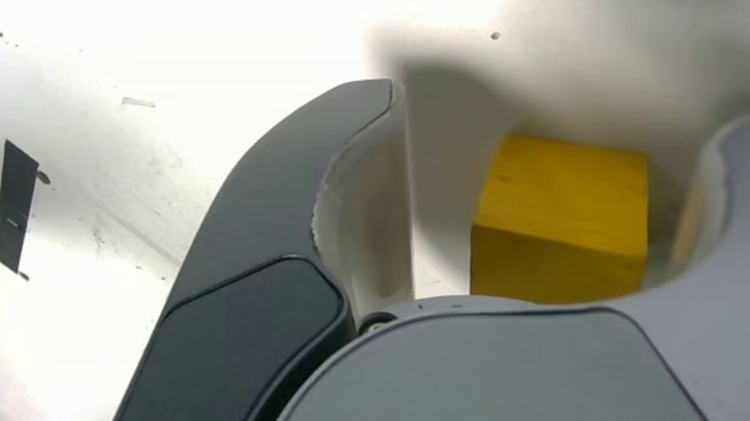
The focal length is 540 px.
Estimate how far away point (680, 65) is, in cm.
13.0
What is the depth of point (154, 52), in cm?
19.4
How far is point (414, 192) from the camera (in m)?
0.187
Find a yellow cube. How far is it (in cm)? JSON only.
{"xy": [561, 222], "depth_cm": 12.7}
